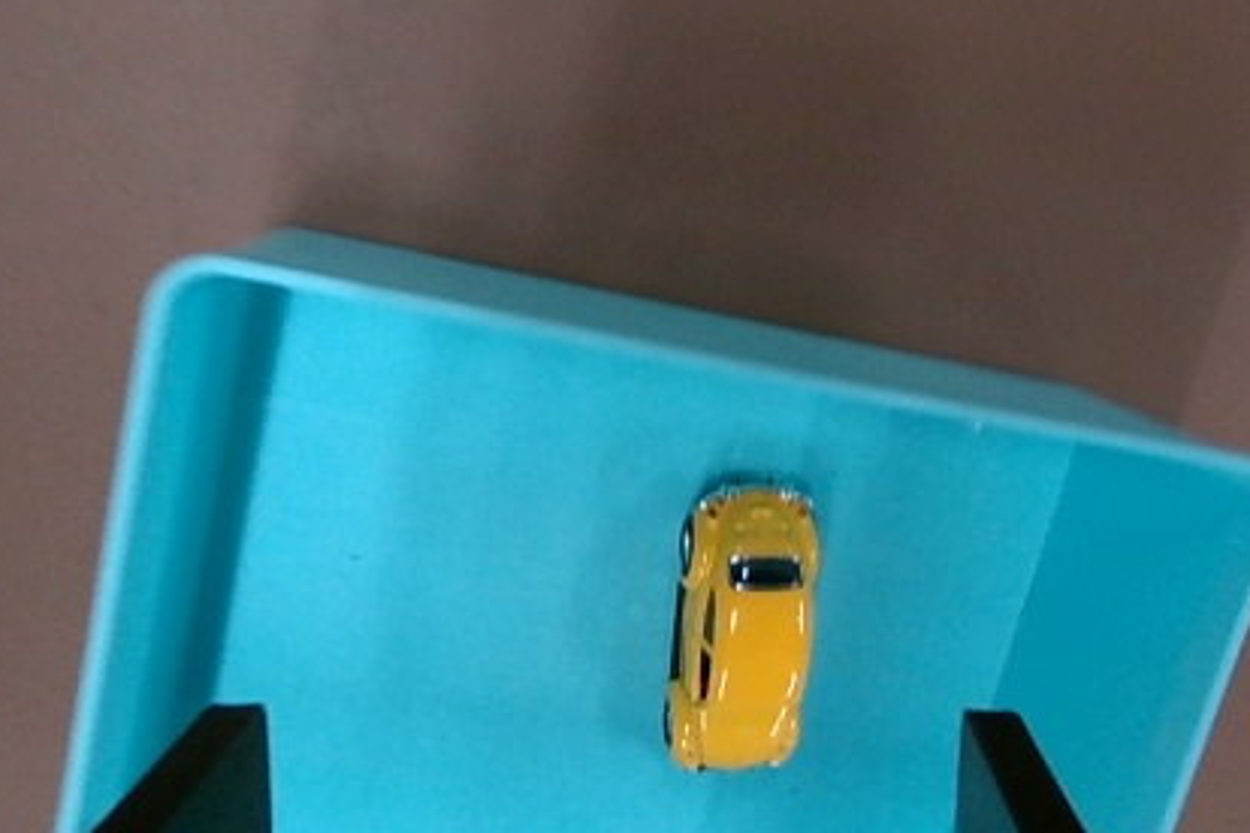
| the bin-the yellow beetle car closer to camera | the bin |
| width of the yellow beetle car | 5cm |
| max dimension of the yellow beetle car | 10cm |
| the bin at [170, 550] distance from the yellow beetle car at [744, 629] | 18cm |
